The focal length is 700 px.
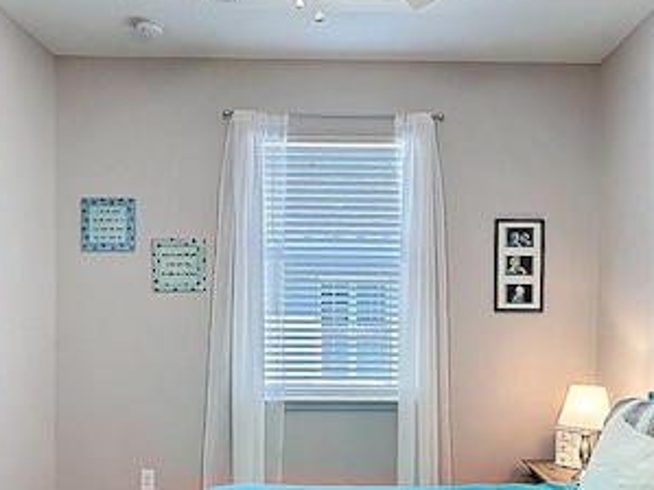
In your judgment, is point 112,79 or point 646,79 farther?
point 112,79

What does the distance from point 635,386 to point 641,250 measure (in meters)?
0.63

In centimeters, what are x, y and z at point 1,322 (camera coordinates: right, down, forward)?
(-147, 36, 320)

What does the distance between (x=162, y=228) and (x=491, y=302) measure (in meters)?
1.80

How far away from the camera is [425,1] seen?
2.31 m

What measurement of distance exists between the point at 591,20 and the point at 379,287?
164cm

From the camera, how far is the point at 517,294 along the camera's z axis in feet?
12.2

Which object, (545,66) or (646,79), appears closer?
(646,79)

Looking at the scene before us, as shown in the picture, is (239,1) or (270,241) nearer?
(239,1)

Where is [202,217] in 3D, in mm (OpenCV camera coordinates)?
(-659, -129, 3798)

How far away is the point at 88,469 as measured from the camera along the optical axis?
3.70m

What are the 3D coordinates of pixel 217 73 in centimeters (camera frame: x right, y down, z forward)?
(-57, -89, 387)

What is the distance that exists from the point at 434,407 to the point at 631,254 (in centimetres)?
123

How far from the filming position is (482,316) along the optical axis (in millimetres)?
3716

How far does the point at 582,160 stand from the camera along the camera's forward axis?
380cm

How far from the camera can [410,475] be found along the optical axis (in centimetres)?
352

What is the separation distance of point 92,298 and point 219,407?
2.96 ft

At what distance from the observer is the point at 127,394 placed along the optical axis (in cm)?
373

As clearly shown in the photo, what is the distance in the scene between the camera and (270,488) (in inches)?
101

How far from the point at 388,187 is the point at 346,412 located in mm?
1238

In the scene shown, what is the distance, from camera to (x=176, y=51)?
3768mm
